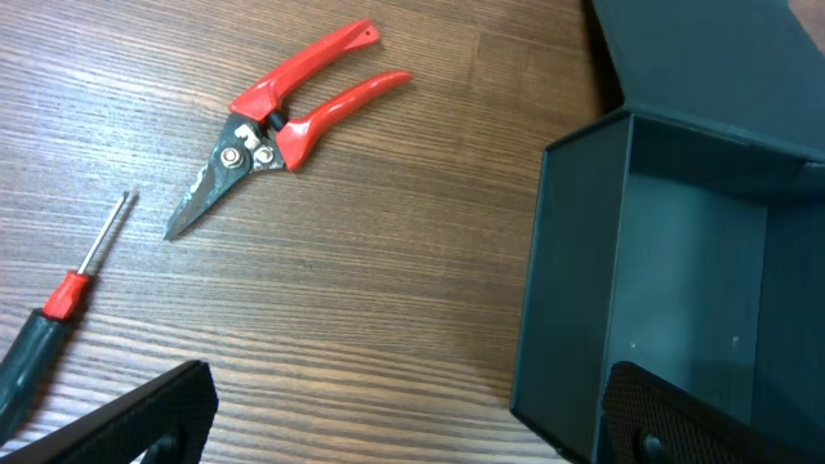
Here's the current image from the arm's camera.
- If a divider were set up midway between the screwdriver seen at <35, 347> and the pliers seen at <248, 154>, which compartment would the screwdriver seen at <35, 347> end up in, from the camera's view: right or left?
1. left 2. right
- 1.
- Suppose the robot spins its wrist half a turn around the camera's viewing axis. Would the screwdriver seen at <35, 347> then appear left or right of the pliers seen at <248, 154>?
1. left 2. right
- 2.
- Suppose a haze effect is added that grows stronger toward the bottom of the picture; which of the screwdriver seen at <35, 347> or the pliers seen at <248, 154> looks hazier?
1. the screwdriver 2. the pliers
- 1.
